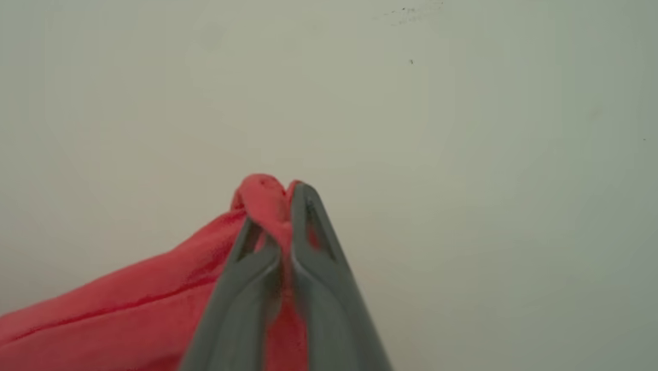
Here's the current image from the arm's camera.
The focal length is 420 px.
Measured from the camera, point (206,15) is 0.235 m away.
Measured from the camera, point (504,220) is 0.250 m away.
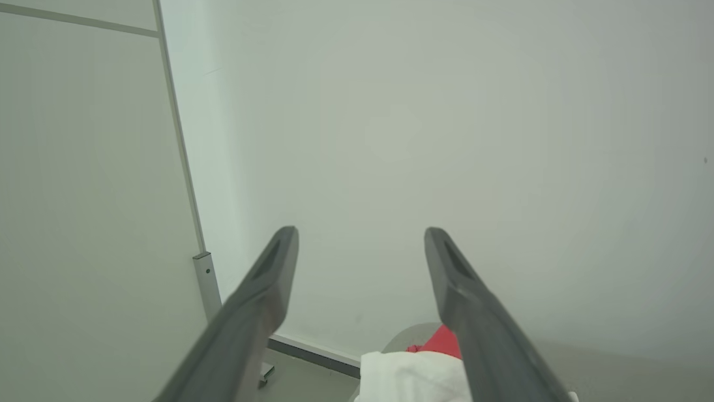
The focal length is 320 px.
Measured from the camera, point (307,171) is 0.768 m away.
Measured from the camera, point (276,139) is 0.795 m away.
